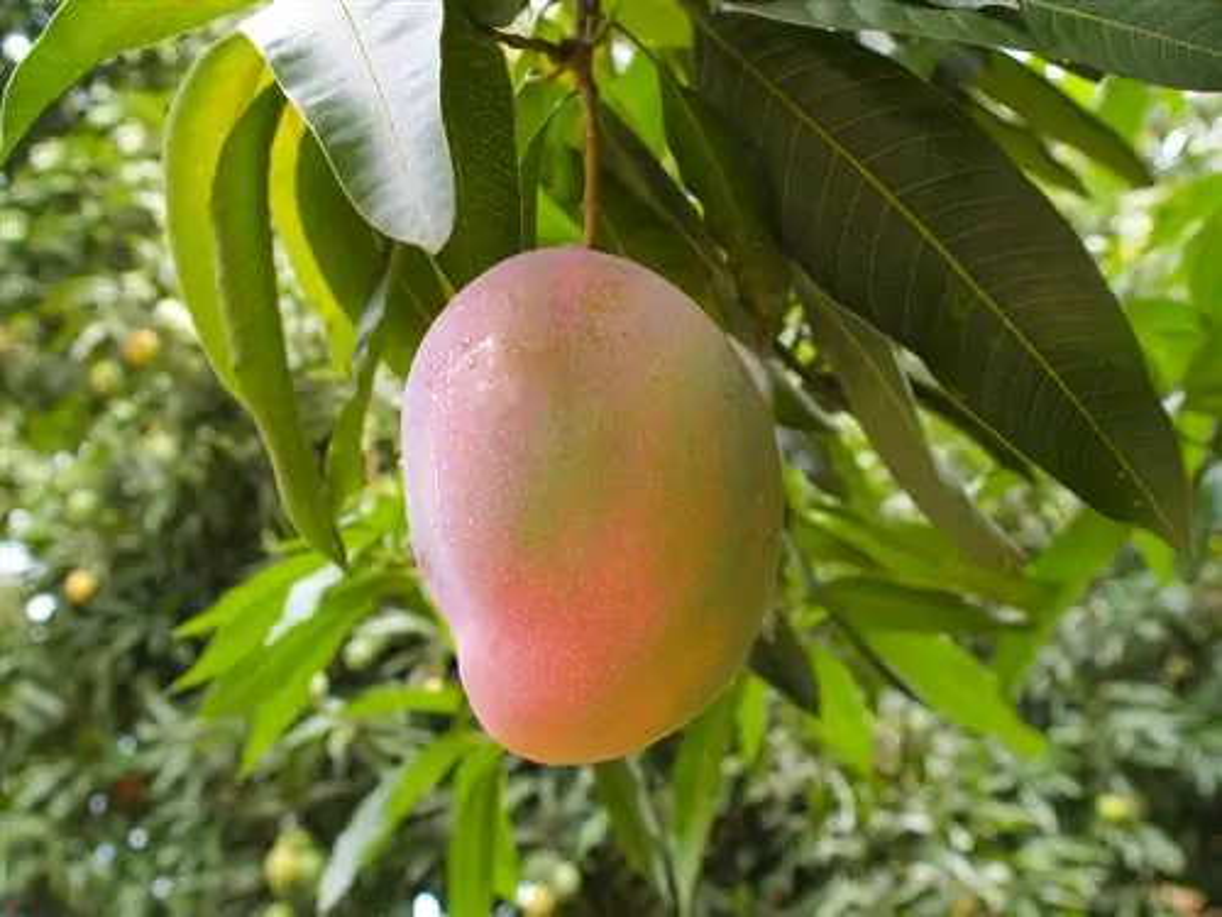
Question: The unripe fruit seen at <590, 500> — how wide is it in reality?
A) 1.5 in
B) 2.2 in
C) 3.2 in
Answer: C)

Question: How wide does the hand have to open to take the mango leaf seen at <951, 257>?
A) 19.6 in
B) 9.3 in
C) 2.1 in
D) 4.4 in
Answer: C)

